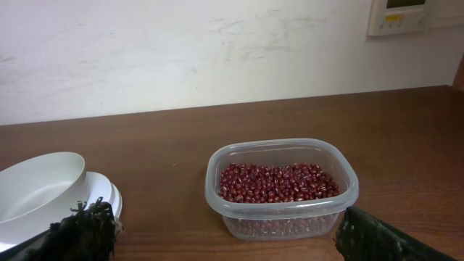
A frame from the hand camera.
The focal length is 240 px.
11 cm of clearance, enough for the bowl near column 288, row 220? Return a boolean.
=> false
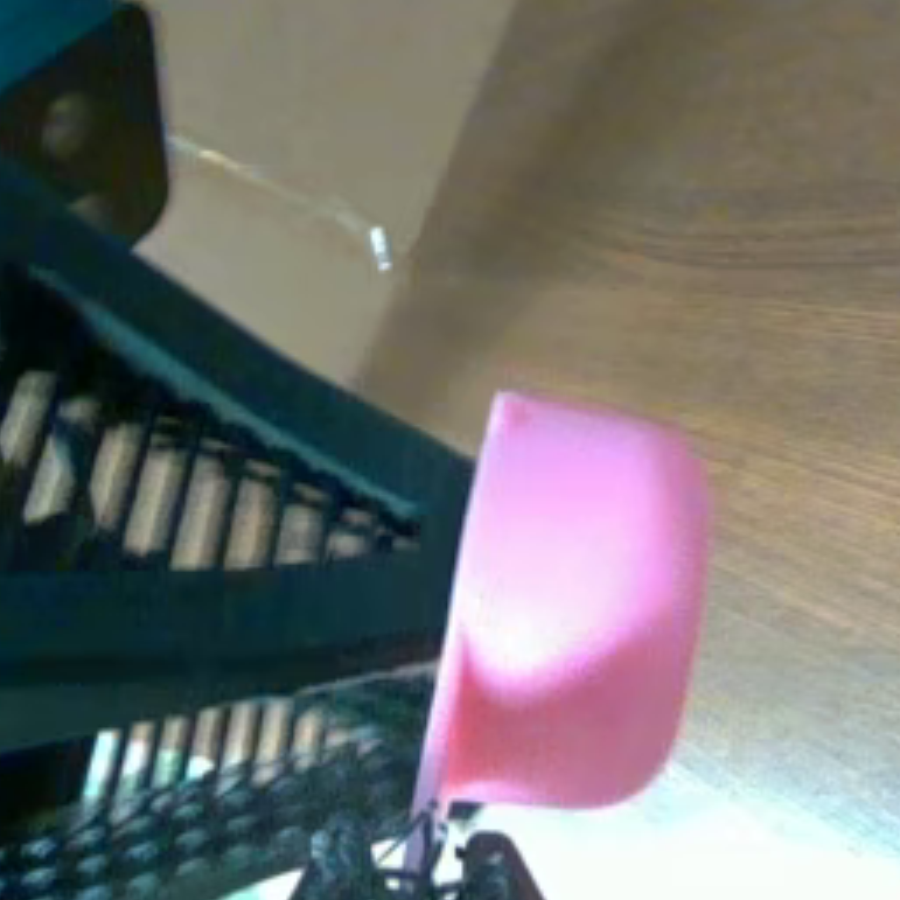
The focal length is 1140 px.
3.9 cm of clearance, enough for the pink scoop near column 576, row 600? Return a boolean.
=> true
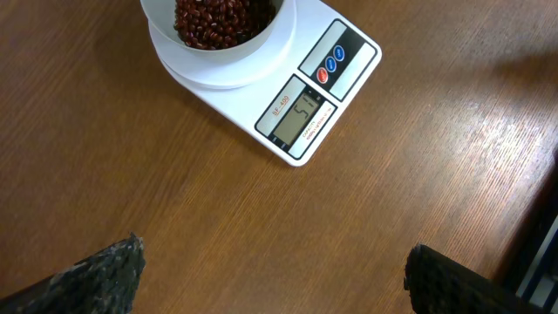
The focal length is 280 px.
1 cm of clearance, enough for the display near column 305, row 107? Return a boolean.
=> false
